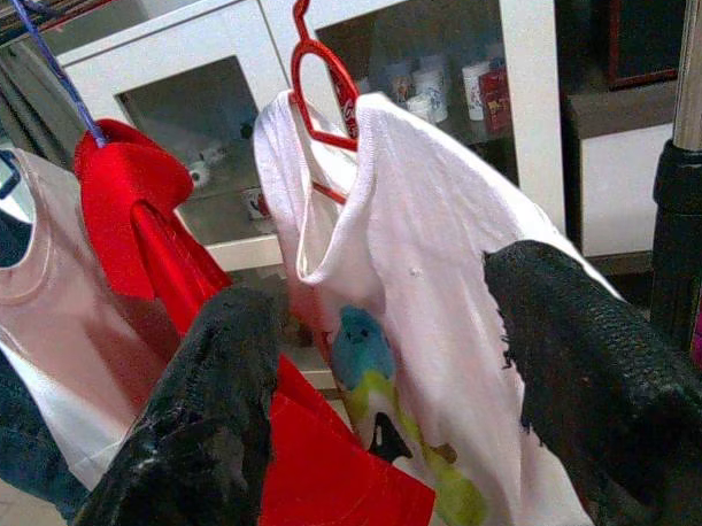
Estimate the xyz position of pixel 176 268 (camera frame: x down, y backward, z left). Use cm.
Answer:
(0.2, -22.3, 8.4)

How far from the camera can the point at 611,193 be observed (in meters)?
0.65

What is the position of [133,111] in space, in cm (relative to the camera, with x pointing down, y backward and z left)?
(-26.0, -79.1, 37.3)

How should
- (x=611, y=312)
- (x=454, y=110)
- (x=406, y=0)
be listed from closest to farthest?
(x=611, y=312)
(x=406, y=0)
(x=454, y=110)

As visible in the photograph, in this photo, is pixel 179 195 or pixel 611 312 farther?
pixel 179 195

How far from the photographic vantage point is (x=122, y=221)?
0.772 ft

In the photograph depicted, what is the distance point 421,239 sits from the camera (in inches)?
10.13

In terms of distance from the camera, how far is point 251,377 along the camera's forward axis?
0.08 m

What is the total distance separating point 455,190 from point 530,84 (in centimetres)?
47.6

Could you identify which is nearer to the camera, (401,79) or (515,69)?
(515,69)

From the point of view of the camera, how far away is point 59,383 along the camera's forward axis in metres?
0.27

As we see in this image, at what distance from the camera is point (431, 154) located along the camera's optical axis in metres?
0.21

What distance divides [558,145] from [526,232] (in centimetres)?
53.2

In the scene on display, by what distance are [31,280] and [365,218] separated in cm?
21.3

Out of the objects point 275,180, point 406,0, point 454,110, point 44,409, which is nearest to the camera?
point 44,409

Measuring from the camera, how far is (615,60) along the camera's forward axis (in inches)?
24.16

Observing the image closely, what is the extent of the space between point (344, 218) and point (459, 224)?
0.255ft

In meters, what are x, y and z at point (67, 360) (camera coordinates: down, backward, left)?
(0.059, -0.284, 0.173)

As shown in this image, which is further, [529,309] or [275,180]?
[275,180]

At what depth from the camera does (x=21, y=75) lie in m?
1.03

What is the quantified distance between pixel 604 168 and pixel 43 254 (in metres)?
0.65

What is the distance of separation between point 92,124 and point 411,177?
0.655ft

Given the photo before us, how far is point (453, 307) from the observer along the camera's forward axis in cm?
27.2
